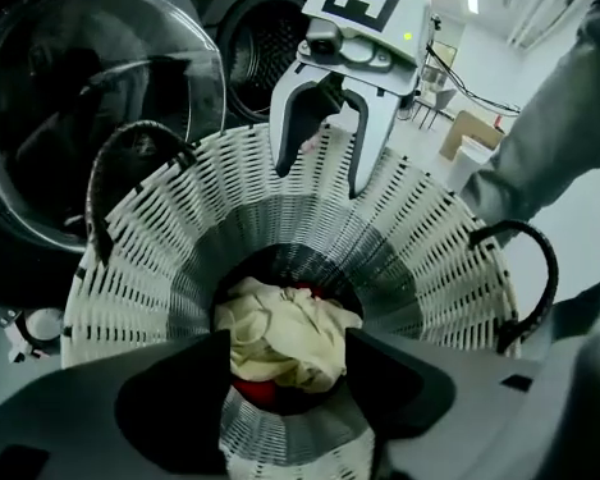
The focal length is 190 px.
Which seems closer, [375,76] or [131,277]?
[375,76]

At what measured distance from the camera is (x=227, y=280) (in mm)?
403

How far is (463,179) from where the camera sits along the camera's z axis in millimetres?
1129

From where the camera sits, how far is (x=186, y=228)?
0.733 ft

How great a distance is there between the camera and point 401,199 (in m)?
0.278

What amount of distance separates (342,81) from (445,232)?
0.222 metres

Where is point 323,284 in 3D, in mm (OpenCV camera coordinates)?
(61, 118, 500)

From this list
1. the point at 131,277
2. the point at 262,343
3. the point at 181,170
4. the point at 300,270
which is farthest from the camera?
the point at 300,270

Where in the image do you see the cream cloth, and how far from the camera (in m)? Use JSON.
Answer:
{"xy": [285, 336], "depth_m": 0.340}

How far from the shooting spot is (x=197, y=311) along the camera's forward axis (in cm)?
28.9

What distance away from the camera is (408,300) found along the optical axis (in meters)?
0.289

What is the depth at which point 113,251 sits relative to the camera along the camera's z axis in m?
0.118

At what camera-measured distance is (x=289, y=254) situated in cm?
48.8

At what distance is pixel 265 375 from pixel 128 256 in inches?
11.72

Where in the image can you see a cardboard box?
(467,136)

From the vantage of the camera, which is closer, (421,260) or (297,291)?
(421,260)

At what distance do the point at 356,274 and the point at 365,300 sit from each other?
0.057 m

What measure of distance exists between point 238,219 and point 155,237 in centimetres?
16.6

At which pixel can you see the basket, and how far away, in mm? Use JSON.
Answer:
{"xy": [159, 241], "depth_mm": 181}

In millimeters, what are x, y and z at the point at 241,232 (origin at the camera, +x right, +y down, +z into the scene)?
(-113, -15, 357)
